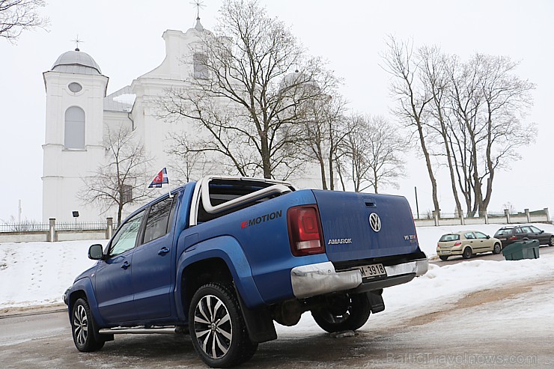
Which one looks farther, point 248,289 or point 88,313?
point 88,313

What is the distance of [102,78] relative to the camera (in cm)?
4853

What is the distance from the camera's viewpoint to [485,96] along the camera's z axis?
46.2m

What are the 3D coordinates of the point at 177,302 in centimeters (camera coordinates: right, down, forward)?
(-105, 124, 507)

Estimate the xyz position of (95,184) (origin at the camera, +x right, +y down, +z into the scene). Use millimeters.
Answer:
(-16309, 0, 43125)

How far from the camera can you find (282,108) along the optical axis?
28922 mm

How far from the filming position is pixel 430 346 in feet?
15.8

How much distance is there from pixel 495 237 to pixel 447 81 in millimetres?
20083

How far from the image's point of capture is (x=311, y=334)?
658 cm

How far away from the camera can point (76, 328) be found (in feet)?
22.5

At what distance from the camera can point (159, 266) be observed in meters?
5.34

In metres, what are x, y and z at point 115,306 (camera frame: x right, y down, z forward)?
(-2.03, 1.54, 6.05)

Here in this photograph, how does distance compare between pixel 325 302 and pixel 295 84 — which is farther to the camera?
pixel 295 84

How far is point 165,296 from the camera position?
5215mm

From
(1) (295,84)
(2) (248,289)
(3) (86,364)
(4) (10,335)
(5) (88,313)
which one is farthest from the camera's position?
(1) (295,84)

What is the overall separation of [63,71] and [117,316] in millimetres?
47624

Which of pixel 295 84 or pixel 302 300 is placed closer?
pixel 302 300

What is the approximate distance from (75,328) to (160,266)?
8.17 ft

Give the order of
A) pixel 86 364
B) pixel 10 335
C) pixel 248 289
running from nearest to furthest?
pixel 248 289, pixel 86 364, pixel 10 335

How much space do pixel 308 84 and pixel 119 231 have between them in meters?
22.5

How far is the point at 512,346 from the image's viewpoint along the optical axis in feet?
14.8

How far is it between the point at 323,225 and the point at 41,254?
87.9 feet

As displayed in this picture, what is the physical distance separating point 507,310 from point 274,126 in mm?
21964
